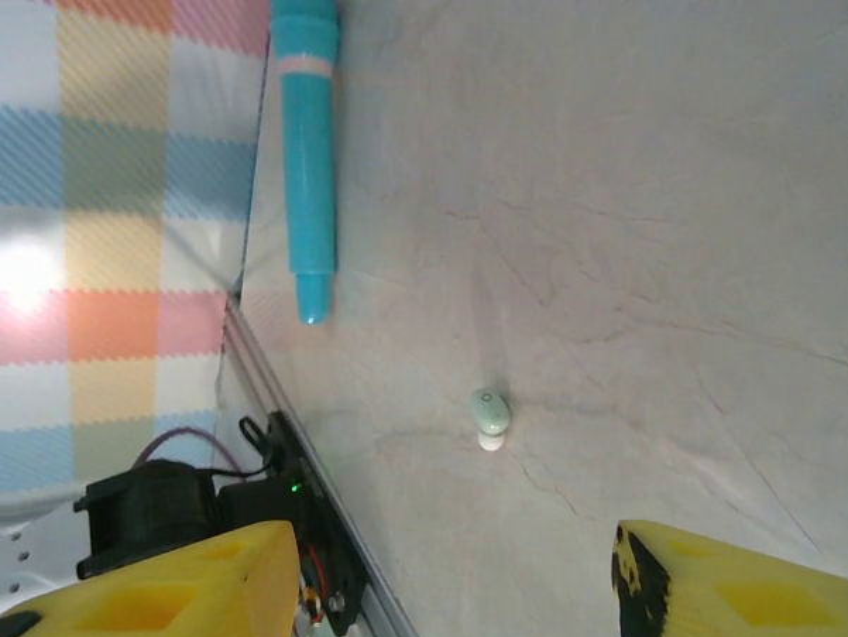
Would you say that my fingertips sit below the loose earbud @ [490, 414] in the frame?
yes
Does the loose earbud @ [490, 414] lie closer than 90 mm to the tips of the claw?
no
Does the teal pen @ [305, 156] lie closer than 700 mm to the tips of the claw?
yes
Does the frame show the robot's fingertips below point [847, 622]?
no
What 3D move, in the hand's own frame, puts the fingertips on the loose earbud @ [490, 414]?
right 18 mm, down 64 mm, forward 136 mm
